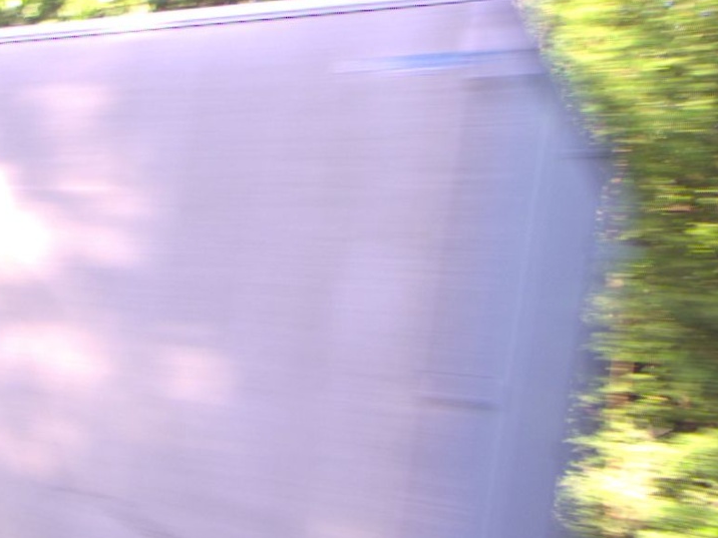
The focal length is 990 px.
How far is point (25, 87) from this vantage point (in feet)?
12.2

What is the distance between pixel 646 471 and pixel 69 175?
9.02 metres

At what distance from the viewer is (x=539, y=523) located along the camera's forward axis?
3.66m

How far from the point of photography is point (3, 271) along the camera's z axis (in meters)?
3.59

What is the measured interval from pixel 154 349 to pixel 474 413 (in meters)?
1.11

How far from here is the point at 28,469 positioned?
10.8 feet

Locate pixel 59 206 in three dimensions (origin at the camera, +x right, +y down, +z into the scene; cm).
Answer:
(-109, -22, 354)

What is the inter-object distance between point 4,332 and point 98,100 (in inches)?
34.5

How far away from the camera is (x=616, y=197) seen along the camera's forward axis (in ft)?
14.4

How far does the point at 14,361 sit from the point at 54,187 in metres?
0.62

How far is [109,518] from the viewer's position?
3.14 m

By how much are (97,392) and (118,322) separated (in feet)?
0.79

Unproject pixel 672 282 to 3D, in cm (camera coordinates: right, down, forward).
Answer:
(288, 15, 975)

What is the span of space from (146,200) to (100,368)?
22.5 inches

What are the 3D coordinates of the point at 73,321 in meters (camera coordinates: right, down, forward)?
(-1.00, 0.17, 3.38)

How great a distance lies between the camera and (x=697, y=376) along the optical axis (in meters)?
8.88

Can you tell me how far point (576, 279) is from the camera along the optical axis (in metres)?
3.84

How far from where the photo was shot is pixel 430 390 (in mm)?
2847
